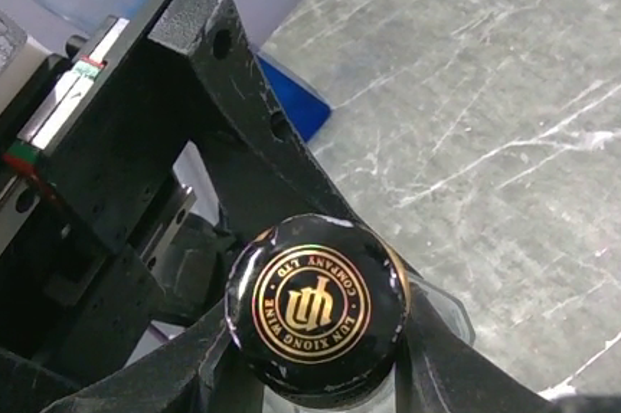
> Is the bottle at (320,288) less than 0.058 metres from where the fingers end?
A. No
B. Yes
B
